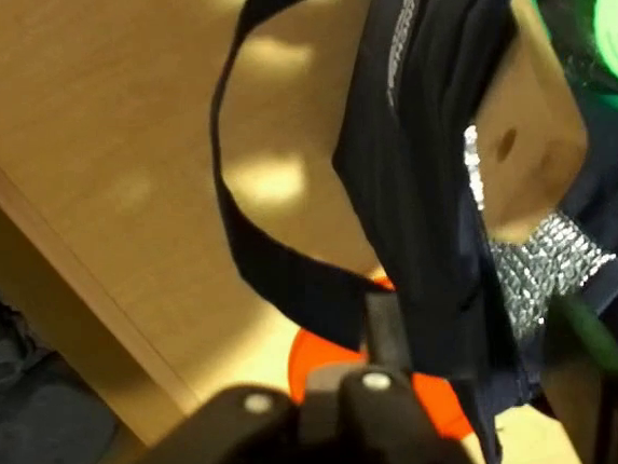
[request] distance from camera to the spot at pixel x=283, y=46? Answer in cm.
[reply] 44.2 centimetres
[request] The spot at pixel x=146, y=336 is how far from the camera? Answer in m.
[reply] 0.530 metres
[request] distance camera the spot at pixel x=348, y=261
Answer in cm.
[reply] 50.3 centimetres
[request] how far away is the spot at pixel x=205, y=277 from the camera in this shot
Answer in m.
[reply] 0.508 metres
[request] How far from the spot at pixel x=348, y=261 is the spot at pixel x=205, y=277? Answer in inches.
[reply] 3.6 inches
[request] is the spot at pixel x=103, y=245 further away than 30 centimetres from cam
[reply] yes
